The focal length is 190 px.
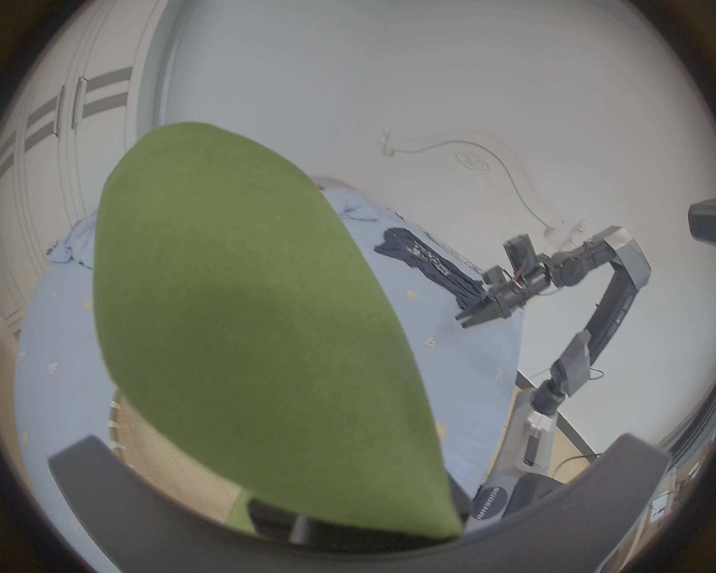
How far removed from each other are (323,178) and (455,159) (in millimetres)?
1198

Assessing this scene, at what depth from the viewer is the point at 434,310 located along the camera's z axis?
635 millimetres

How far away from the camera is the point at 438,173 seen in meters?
1.074

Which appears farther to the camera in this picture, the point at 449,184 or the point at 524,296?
the point at 449,184

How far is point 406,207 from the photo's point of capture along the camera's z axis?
1333mm

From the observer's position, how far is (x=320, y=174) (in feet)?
5.613

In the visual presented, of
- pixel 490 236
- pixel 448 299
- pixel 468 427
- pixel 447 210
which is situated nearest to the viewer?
pixel 468 427

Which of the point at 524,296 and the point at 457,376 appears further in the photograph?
the point at 457,376

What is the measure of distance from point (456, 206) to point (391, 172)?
585 mm

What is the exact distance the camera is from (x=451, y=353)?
0.504 metres

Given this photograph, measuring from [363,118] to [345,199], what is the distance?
1.060 m

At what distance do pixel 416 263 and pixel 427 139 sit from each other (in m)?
0.916

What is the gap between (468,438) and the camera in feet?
1.039

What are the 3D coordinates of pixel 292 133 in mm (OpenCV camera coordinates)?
(-545, -1260, 1280)

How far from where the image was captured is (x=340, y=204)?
0.981 meters

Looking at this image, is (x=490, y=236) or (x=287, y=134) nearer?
(x=490, y=236)

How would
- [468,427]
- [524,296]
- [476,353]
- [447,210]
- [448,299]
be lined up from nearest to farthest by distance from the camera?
[524,296]
[468,427]
[476,353]
[448,299]
[447,210]

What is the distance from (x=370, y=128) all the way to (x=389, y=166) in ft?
1.416

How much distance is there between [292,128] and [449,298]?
1694mm

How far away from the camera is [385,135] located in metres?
1.263

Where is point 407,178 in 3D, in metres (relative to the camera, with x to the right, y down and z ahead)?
(0.351, -0.778, 1.253)

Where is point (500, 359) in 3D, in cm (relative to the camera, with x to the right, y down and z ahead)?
(48.0, 24.6, 53.5)

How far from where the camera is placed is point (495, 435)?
12.95 inches
